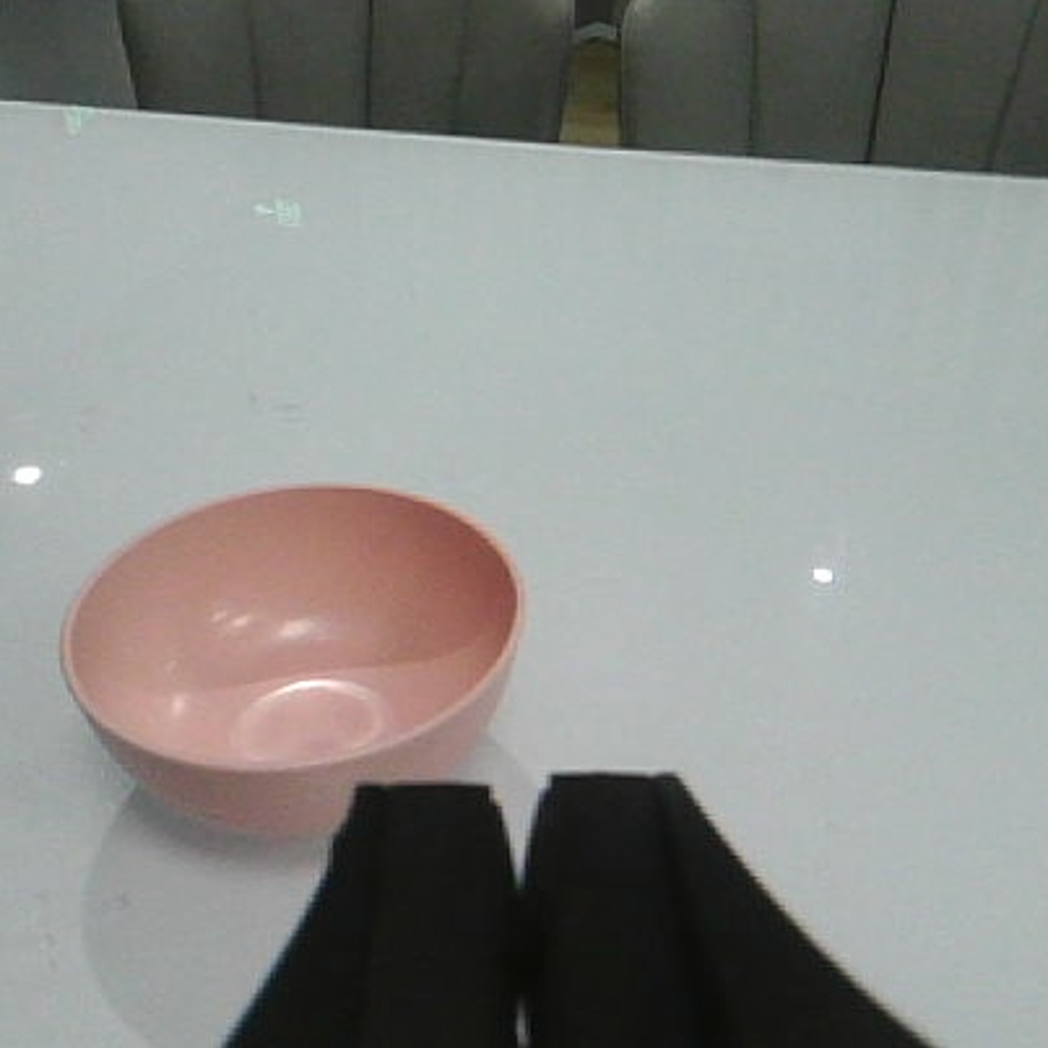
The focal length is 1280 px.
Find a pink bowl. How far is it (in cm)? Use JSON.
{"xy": [292, 646], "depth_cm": 43.5}
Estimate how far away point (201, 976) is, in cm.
34.8
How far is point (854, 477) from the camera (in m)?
0.55
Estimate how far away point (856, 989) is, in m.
0.08
